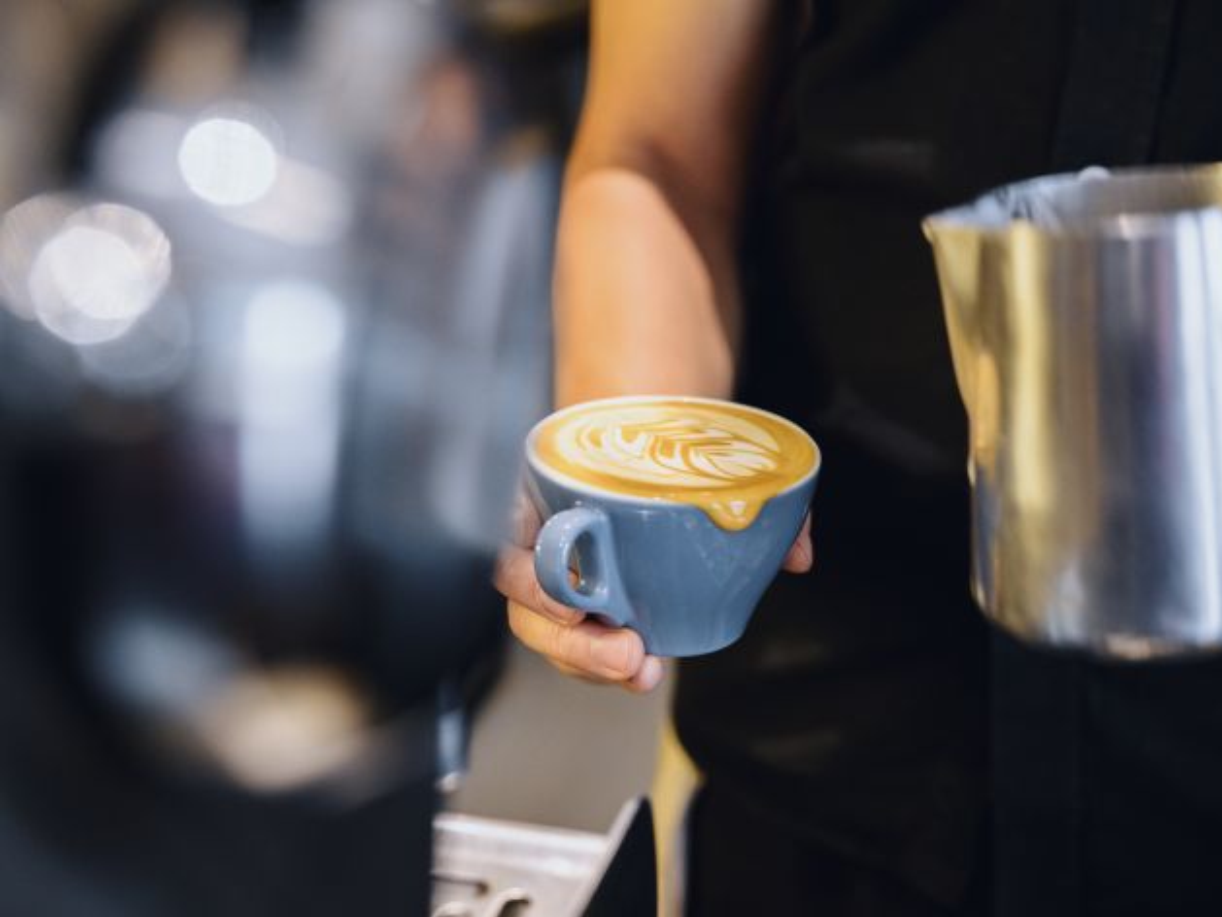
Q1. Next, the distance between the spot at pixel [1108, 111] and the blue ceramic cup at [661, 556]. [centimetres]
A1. 34.8 centimetres or so.

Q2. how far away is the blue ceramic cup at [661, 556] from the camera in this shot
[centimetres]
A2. Depth: 61.9 centimetres.

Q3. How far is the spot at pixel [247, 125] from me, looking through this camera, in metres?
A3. 0.696 metres.

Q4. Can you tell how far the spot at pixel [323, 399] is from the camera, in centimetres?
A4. Depth: 73.5 centimetres.

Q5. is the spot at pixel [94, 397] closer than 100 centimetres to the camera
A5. Yes

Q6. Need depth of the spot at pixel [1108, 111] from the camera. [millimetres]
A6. The depth is 831 millimetres.

